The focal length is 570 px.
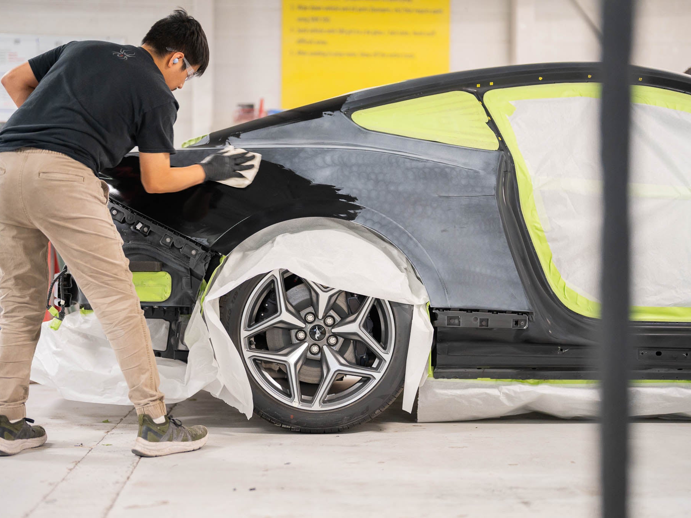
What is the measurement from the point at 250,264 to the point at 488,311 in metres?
0.85

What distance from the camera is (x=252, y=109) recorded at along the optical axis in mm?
6178

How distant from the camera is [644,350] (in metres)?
2.10

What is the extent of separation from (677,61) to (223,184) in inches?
255

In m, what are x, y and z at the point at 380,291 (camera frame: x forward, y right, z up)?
(1.96, 0.12, -0.11)

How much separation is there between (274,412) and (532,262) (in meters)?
1.06

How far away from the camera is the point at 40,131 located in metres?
1.72

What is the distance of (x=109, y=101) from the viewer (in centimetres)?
174

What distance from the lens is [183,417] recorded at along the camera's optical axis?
2.30 meters

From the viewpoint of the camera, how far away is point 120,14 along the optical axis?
6.13 meters

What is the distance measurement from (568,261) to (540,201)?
239mm

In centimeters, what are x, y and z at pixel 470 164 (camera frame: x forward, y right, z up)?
(209, 45, 34)

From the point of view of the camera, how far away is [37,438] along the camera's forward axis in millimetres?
1865

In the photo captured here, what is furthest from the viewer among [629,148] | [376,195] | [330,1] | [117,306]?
[330,1]

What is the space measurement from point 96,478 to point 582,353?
1.63 meters

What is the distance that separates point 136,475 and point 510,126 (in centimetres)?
172

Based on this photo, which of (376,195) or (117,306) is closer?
(117,306)

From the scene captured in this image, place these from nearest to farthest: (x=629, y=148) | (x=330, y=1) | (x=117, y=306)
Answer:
(x=629, y=148)
(x=117, y=306)
(x=330, y=1)

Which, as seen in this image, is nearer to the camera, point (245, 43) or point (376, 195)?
point (376, 195)

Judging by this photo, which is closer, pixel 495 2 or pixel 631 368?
pixel 631 368

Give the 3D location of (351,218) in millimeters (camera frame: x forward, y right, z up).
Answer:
(2055, 22, 144)

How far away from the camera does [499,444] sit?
1932 mm

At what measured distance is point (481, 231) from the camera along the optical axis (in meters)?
2.06
